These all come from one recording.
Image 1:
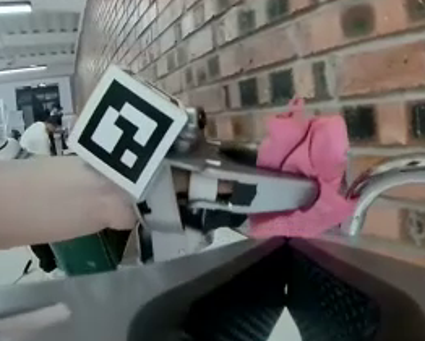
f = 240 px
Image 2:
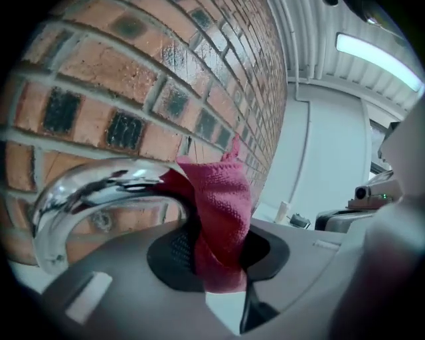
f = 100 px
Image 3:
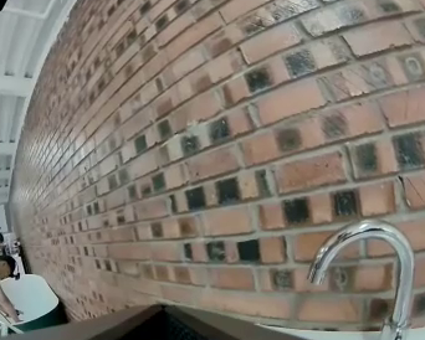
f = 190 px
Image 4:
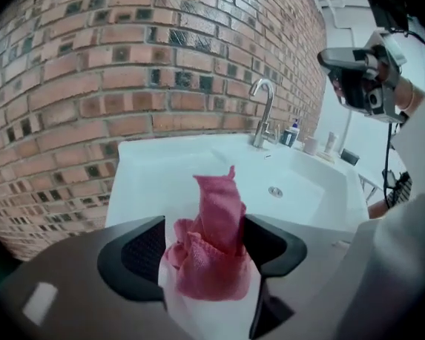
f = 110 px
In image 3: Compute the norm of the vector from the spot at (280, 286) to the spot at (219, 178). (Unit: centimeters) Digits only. 24.1
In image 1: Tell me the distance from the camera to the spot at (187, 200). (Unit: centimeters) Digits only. 19.2
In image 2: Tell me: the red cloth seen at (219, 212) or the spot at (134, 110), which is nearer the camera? red cloth seen at (219, 212)
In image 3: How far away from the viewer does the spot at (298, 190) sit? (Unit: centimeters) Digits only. 31.7
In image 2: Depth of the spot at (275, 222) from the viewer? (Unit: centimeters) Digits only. 66.1
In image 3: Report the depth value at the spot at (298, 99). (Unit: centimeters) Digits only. 32.2
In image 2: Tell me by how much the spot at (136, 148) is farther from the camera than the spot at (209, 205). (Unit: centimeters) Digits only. 4.1
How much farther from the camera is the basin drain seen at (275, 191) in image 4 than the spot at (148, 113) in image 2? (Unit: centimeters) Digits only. 30.7
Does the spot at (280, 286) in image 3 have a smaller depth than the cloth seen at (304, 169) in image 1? Nope
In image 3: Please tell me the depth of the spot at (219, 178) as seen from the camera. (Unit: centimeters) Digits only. 38.7
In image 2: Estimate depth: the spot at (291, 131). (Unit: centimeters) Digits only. 107.2
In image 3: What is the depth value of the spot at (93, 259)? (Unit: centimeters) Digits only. 65.6
